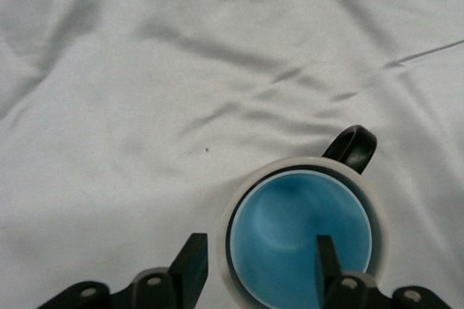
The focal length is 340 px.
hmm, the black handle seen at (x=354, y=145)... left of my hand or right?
right

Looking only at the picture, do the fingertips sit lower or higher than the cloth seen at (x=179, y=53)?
lower

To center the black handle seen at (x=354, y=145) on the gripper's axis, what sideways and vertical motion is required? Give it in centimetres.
right: 5.6 centimetres; up: 4.9 centimetres

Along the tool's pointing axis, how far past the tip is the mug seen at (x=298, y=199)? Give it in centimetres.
8.0 centimetres

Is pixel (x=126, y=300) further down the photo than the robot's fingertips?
yes

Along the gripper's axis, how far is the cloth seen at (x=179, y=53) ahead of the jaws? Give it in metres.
0.114 metres

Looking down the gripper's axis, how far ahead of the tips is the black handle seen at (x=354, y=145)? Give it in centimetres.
5.7 centimetres

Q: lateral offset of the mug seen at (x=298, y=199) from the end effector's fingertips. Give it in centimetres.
right: 2.2 centimetres

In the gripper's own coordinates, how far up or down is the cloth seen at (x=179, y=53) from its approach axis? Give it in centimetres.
up: 11.4 centimetres

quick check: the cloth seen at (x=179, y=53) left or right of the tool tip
left

